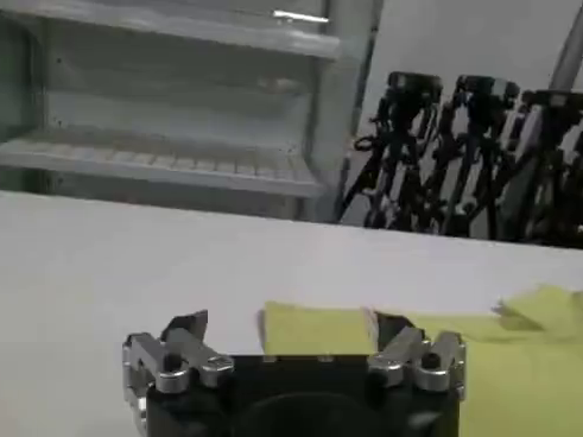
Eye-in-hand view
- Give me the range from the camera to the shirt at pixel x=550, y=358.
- 39 cm.
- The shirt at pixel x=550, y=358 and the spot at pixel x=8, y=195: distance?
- 69 cm.
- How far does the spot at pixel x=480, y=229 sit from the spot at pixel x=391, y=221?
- 66 cm.
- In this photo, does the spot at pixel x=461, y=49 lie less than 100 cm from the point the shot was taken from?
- No.
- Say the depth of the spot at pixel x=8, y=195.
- 53 cm.
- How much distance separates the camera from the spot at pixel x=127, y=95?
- 129 cm.
